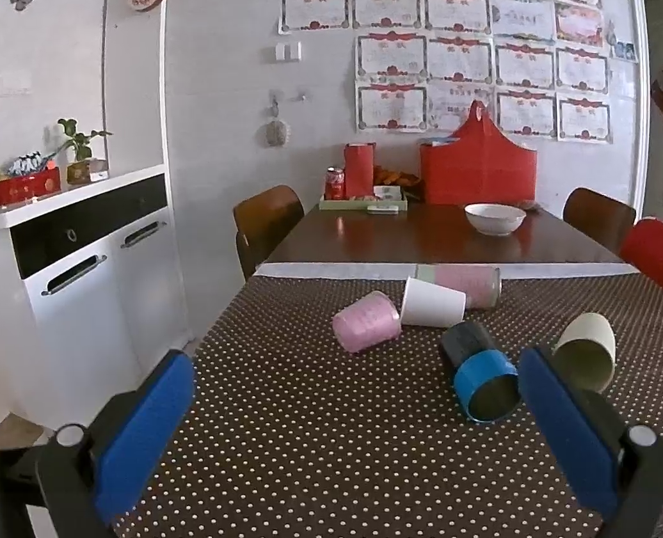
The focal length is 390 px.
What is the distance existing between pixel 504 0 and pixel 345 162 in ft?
3.135

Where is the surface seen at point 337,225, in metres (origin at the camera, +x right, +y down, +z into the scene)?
(0.017, -0.124, 1.122)

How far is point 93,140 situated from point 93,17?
1.961ft

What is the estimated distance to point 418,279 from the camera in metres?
0.596

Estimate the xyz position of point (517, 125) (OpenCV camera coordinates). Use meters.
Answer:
(0.747, -0.571, 1.382)

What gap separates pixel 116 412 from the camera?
79 mm

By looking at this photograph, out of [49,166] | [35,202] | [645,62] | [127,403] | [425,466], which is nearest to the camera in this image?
[127,403]

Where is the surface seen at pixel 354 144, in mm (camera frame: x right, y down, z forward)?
(84, -455, 1393)

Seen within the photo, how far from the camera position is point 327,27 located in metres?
1.339

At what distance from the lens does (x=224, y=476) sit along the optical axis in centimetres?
32.2

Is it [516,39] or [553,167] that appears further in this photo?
[553,167]

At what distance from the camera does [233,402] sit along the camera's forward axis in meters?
0.426

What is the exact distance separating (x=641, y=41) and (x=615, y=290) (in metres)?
1.435

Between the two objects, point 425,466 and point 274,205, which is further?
point 274,205

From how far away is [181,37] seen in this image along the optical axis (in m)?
1.405

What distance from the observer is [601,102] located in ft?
4.195

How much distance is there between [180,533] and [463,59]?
161.8cm

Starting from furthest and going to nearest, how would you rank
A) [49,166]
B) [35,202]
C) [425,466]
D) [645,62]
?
1. [645,62]
2. [49,166]
3. [35,202]
4. [425,466]

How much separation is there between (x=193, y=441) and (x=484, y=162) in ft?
4.104

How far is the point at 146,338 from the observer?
4.951 feet

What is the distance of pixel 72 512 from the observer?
4.9 cm

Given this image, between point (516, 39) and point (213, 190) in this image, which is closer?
point (516, 39)

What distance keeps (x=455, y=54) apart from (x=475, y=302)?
117.9 centimetres
